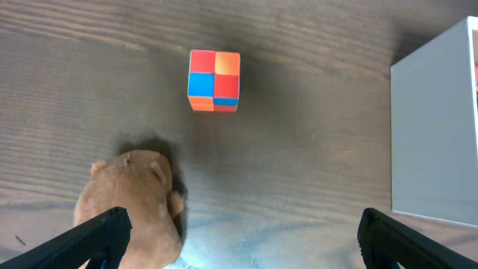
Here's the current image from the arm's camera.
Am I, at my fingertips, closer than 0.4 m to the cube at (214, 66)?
Yes
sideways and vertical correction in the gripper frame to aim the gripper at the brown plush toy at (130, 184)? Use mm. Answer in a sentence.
In the gripper's own frame, pointing the fingers straight at the brown plush toy at (130, 184) calls for a shift of 86 mm left and 46 mm down.
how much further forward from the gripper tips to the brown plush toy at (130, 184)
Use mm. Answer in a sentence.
Depth-wise, along the approach, the brown plush toy at (130, 184) lies in front of the fingers by 83 mm.
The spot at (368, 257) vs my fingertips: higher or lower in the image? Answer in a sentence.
In the image, the spot at (368, 257) appears lower than the fingertips.
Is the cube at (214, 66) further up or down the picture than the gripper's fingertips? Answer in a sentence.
The cube at (214, 66) is further up in the picture.
